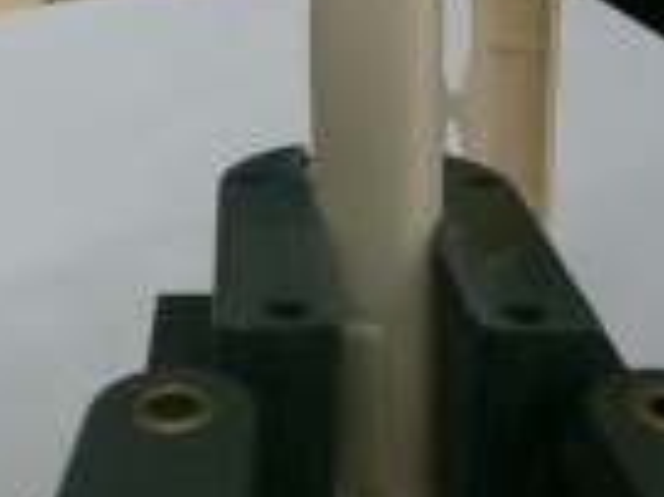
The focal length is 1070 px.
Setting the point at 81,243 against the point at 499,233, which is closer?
the point at 499,233

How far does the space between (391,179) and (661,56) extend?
48.3 centimetres

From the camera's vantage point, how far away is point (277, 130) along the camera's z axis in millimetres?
407

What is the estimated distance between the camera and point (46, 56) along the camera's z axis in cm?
40.5

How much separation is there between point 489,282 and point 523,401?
0.033ft

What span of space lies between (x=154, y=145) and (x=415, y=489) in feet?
0.992

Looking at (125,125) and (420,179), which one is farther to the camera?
(125,125)

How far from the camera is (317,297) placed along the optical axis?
3.20 inches

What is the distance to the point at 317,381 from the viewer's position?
0.258 ft

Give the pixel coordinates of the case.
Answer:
(435, 22)

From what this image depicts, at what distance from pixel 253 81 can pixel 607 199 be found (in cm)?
14.8

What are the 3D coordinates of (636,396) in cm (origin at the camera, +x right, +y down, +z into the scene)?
(2.1, 1.0, 7.5)

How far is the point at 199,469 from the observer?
6.5 cm

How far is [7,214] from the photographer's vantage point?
13.12 inches

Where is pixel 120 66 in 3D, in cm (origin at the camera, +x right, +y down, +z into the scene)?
(-8.3, -7.2, 41.2)

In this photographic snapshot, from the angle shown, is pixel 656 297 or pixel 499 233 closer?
pixel 499 233

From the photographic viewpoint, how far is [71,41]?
415mm

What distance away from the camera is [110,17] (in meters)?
0.437
